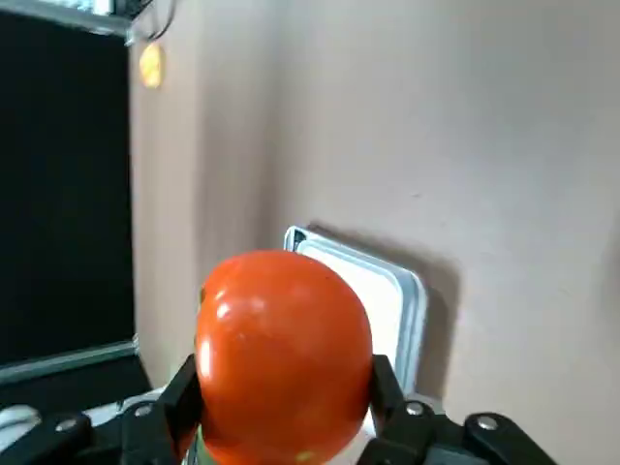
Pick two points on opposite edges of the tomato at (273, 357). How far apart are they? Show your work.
Real size: about 5.9 cm
Opposite edges: (196, 357), (372, 357)
Size in pixels = 372 - 196 = 176 px
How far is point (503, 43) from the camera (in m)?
0.24
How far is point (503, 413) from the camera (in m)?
0.26
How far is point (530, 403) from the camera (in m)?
0.25
